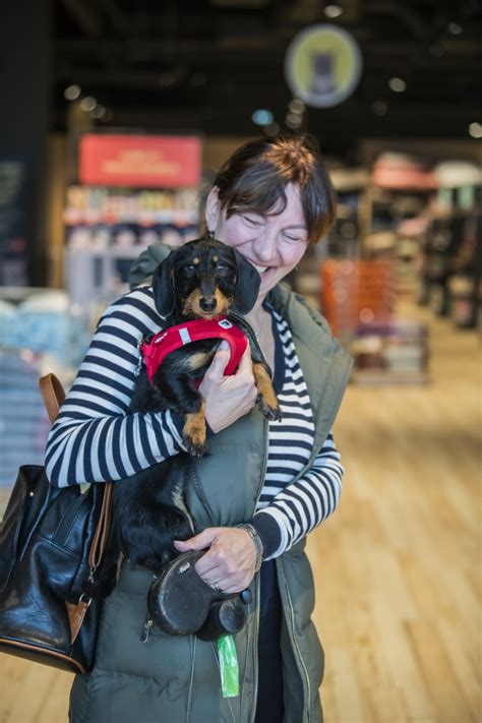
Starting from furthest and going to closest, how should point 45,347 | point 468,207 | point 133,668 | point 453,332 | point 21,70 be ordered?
point 468,207 > point 453,332 > point 21,70 > point 45,347 > point 133,668

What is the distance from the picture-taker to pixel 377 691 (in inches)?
140

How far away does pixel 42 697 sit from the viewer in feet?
11.4

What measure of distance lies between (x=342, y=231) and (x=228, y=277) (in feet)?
62.1

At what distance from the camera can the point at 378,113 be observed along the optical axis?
24.2m

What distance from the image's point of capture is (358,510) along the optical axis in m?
5.83

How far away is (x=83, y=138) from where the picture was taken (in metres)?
10.2

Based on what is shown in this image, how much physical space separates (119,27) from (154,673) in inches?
640

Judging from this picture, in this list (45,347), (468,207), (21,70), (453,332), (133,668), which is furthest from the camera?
(468,207)

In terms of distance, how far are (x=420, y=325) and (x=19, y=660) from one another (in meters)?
7.49

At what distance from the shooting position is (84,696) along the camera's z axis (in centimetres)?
162

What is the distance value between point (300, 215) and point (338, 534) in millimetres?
3779

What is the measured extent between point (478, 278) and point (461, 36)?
159 inches

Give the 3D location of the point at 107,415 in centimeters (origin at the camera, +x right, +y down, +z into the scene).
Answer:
(-20, 8, 161)

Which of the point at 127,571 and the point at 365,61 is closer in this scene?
the point at 127,571

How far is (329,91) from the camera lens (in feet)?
36.5

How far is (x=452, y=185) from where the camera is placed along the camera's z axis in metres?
21.9

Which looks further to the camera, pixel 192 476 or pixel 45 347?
pixel 45 347

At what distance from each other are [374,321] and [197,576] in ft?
31.1

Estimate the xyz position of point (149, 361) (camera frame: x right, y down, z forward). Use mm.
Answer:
(-134, 0, 1585)

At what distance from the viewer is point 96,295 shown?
21.3 feet

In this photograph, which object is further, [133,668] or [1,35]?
[1,35]

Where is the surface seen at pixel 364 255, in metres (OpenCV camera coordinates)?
(2.27, -1.94, 19.81)
